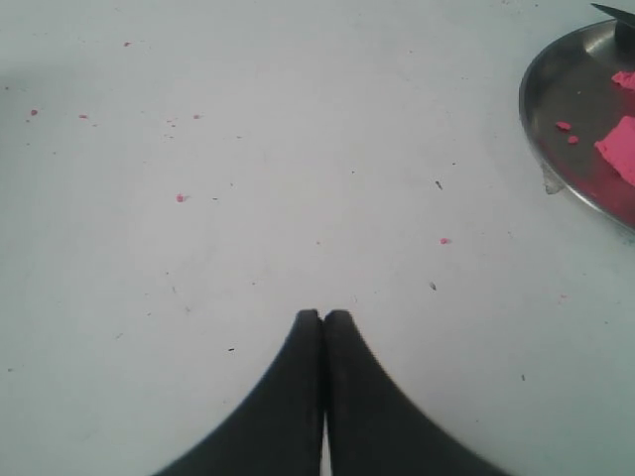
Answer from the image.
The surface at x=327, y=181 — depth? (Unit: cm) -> Roughly 31.4 cm.
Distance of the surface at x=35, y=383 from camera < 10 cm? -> No.
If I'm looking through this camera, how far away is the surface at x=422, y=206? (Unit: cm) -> Roughly 29.4 cm.
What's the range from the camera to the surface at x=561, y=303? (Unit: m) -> Roughly 0.245 m.
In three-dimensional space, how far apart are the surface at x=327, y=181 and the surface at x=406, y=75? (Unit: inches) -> Roughly 5.1 in.
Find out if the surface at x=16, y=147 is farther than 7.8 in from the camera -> Yes.
